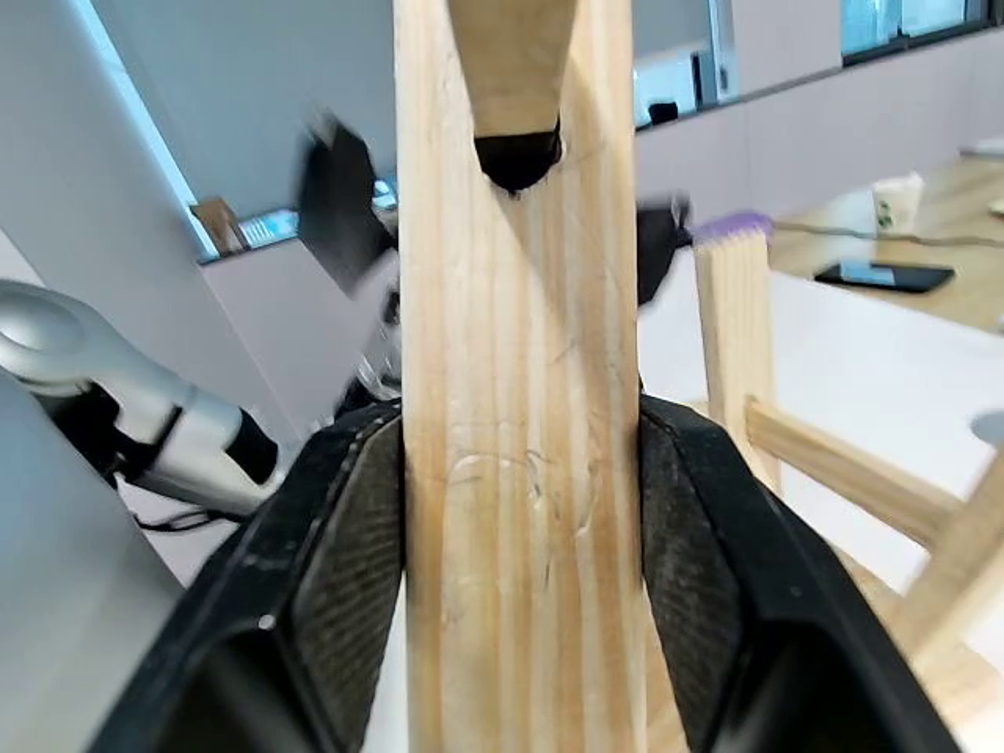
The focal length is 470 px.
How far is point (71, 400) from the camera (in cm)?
29.3
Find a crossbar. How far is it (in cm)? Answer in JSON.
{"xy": [847, 472], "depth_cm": 22.3}
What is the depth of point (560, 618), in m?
0.085
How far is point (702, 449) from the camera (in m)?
0.072
